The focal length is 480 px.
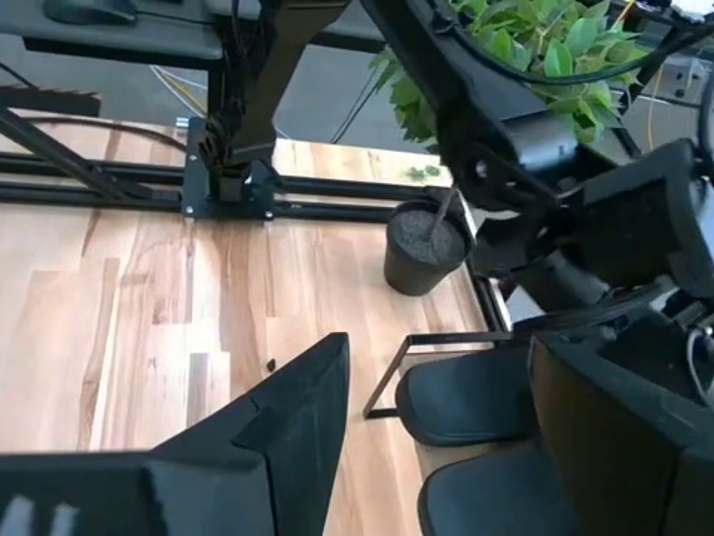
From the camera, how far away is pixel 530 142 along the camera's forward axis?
299 mm

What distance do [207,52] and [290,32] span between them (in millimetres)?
478

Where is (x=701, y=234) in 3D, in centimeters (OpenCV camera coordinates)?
(17.6, -1.7, 23.1)

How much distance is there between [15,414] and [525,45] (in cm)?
58.8

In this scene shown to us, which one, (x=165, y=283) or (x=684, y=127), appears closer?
(x=165, y=283)

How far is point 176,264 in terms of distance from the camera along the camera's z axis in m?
0.652

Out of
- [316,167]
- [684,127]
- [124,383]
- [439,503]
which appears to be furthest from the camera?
[684,127]

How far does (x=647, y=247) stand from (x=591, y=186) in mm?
48

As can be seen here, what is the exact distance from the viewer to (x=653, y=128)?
10.399ft

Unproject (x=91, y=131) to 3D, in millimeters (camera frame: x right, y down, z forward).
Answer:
(-395, -204, 758)

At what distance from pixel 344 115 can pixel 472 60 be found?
81.06 inches

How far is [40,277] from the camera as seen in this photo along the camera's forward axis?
0.598 meters

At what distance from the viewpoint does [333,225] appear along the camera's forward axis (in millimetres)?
759

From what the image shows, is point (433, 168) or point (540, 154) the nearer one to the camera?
point (540, 154)

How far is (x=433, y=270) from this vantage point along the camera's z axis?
2.106 feet

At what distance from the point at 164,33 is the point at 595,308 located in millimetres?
843

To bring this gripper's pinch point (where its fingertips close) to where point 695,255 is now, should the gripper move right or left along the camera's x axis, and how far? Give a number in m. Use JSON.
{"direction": "right", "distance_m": 0.156}

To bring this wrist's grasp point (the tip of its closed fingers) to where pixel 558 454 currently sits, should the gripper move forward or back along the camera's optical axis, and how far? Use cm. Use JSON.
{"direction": "back", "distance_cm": 1.8}

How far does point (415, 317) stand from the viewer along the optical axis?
2.255 feet

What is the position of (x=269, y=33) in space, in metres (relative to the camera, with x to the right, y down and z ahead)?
(-0.080, -0.218, 0.459)

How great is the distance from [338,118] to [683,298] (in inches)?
83.19

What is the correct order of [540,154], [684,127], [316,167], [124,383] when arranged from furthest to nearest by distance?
1. [684,127]
2. [316,167]
3. [124,383]
4. [540,154]

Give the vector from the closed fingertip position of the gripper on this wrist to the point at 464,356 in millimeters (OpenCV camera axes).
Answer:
(83, 65, 346)

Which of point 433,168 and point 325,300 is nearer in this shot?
point 325,300

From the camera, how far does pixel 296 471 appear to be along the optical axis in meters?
0.070

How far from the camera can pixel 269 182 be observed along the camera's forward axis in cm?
73.9

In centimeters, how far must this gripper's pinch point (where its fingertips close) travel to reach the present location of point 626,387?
4.0
